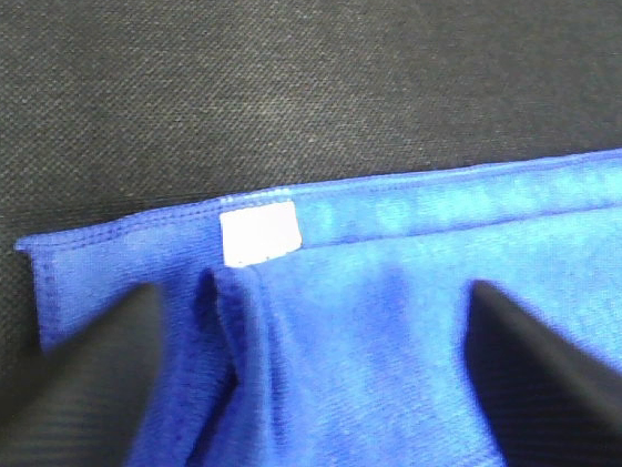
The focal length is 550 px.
The arm's lateral step to align the jaws with the small white tag at column 245, row 233 is 0.020 m left.
The along-axis distance from the fingertips to the small white tag at column 245, row 233 works out to 0.049 m.
